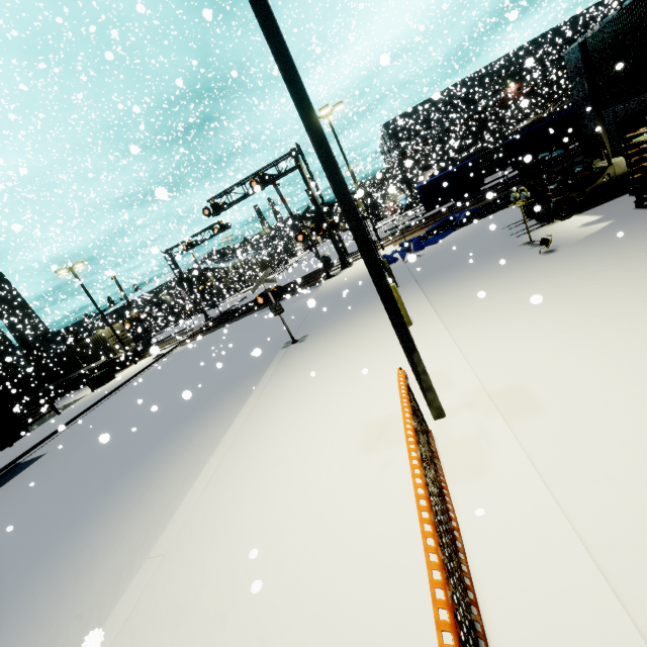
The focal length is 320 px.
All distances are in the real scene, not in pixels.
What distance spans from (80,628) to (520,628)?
18.6 feet

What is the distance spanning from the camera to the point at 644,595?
2264 mm

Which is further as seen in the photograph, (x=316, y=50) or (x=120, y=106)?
(x=316, y=50)

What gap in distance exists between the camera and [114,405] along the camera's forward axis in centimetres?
1800

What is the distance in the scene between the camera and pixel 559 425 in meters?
3.81

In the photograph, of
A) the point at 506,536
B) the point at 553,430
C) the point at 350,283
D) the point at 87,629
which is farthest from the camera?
the point at 350,283

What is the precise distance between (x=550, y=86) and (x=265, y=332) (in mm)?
64855

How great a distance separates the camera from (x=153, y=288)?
63.9 meters

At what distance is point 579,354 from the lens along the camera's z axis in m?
4.75

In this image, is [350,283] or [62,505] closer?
[62,505]

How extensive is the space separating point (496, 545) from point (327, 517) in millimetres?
1898

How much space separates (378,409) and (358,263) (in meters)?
19.0

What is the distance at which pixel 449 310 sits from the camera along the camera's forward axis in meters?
8.42

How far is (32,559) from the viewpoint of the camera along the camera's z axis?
6.83 m

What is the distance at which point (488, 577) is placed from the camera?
104 inches

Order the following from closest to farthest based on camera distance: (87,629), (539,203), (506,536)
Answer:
1. (506,536)
2. (87,629)
3. (539,203)

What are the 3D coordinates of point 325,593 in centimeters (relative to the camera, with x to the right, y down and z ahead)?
(1, 261, 313)

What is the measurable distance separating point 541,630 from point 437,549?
1119mm

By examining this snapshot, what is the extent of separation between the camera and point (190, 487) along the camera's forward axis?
6.39 meters

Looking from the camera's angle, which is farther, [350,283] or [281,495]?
[350,283]

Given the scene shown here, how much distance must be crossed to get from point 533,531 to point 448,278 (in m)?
9.15

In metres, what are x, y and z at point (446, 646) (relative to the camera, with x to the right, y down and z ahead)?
(0.58, 1.52, 1.52)

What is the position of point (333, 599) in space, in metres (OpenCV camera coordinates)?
(0.09, 2.60, 3.05)
